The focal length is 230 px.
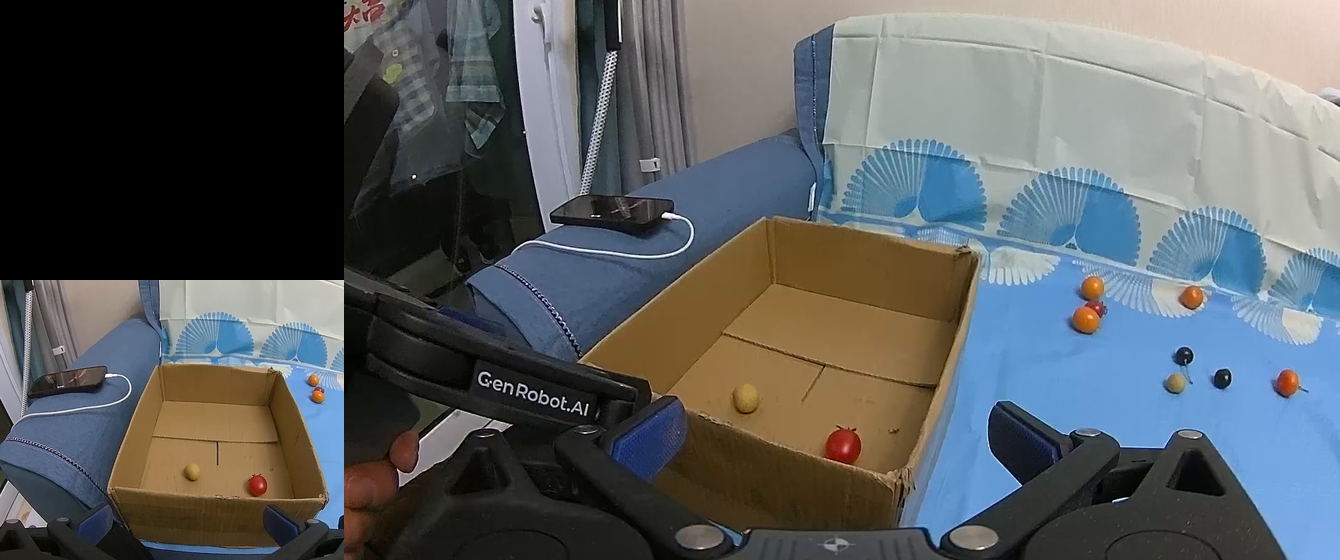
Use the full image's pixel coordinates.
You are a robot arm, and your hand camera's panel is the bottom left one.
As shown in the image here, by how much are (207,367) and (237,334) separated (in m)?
0.33

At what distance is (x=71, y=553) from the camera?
66mm

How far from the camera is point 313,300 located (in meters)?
0.63

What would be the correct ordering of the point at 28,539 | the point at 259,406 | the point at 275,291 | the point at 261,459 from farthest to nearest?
1. the point at 275,291
2. the point at 259,406
3. the point at 261,459
4. the point at 28,539

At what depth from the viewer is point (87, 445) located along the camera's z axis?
0.33m

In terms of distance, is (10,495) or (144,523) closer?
(144,523)

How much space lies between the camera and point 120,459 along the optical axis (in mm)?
312

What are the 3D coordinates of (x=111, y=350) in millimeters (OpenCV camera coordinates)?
(-155, -179, 562)

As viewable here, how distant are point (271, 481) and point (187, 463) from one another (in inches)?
6.18

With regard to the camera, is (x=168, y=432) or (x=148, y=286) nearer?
(x=168, y=432)

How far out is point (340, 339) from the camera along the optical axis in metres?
0.67

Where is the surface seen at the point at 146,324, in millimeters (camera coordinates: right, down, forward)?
(-92, -337, 765)

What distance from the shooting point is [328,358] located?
0.71m

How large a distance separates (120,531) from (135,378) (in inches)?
12.93

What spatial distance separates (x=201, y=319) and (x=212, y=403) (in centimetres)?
35.3

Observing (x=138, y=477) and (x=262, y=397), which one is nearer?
(x=138, y=477)

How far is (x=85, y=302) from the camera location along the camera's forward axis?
37.05 inches

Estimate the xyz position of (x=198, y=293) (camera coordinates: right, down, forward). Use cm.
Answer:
(8.1, -43.3, 70.1)

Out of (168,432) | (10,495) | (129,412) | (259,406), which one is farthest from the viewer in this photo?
(10,495)

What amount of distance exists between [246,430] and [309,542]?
16.79 inches

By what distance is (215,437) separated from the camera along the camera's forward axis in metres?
0.47

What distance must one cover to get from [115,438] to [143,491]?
156 mm

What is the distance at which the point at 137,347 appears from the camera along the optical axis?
0.61m
